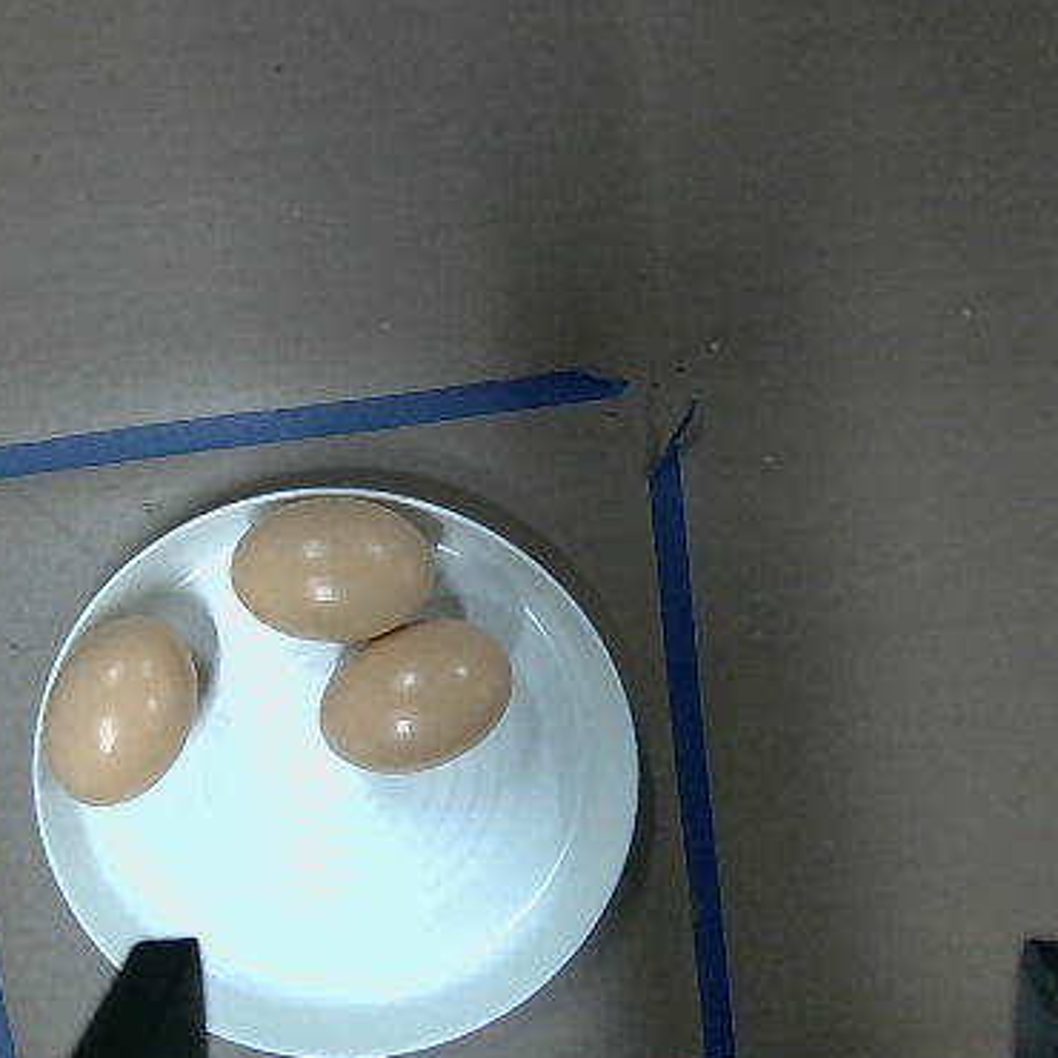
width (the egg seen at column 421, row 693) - 40 millimeters
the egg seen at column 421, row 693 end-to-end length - 59 millimeters
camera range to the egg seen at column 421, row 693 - 379 millimeters
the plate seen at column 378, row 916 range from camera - 432 millimeters
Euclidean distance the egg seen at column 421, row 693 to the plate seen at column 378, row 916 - 96 millimeters
